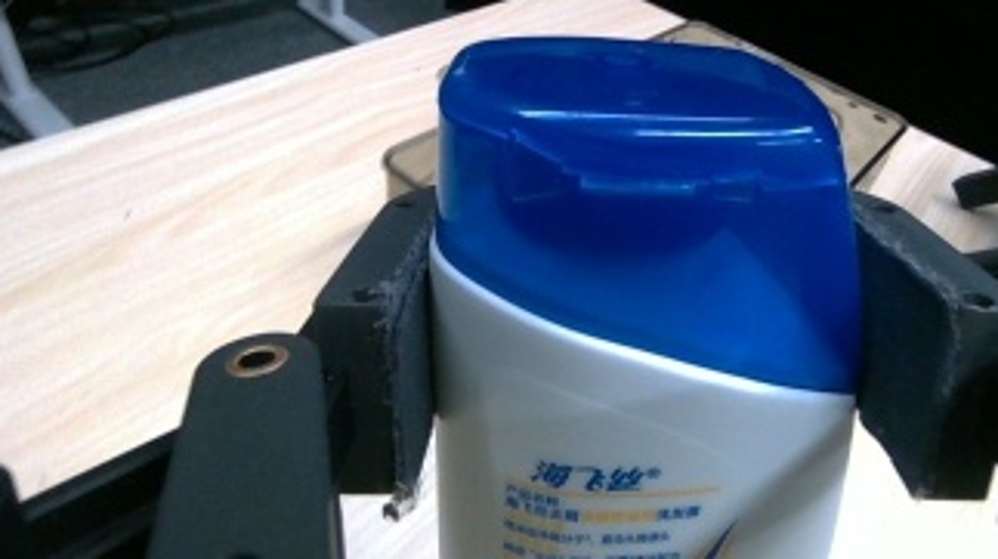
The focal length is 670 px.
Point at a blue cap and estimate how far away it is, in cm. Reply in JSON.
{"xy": [644, 196], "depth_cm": 7.0}
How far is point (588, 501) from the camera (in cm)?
7.7
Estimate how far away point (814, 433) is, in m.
0.08
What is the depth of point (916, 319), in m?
0.07
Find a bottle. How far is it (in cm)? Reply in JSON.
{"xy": [647, 282], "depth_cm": 7.2}
